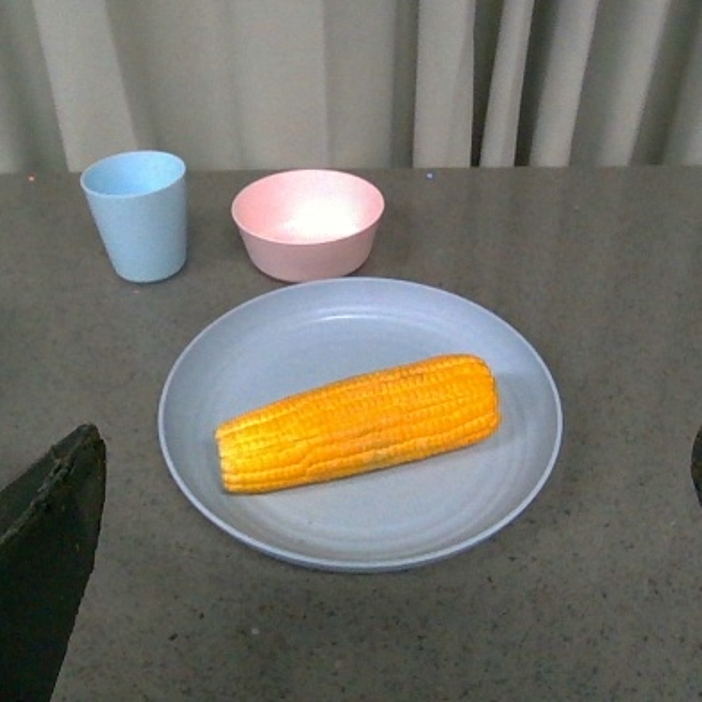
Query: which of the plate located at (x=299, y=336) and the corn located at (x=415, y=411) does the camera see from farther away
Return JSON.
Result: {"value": "plate"}
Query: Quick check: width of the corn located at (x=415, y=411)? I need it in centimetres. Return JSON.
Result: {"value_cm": 4.8}
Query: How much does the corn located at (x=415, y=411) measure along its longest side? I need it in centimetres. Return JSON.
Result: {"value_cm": 14.8}
